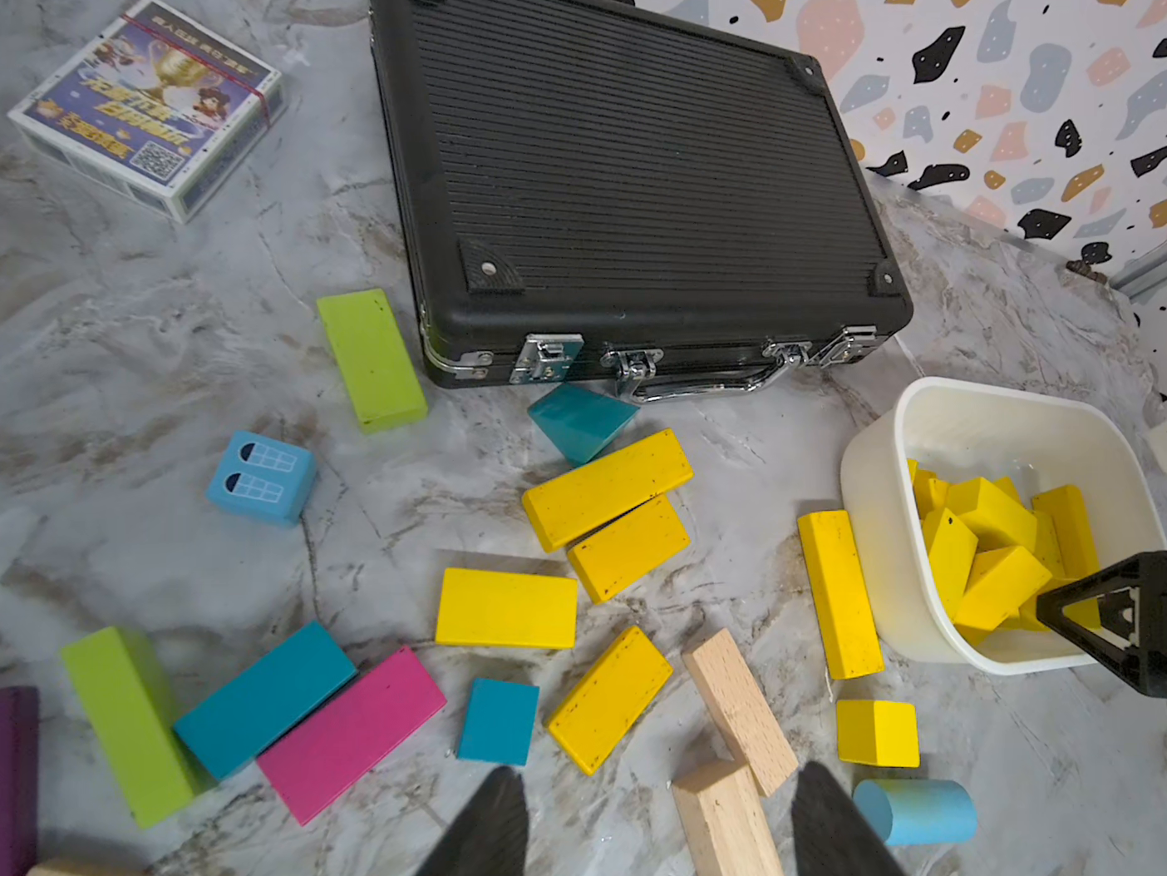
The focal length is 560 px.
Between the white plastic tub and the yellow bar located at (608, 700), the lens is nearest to the yellow bar.
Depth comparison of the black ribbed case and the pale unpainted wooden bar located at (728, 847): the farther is the black ribbed case.
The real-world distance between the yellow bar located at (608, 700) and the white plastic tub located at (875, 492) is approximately 0.19 m.
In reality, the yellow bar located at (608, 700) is 0.03 m wide.
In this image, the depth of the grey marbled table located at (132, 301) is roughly 0.24 m.
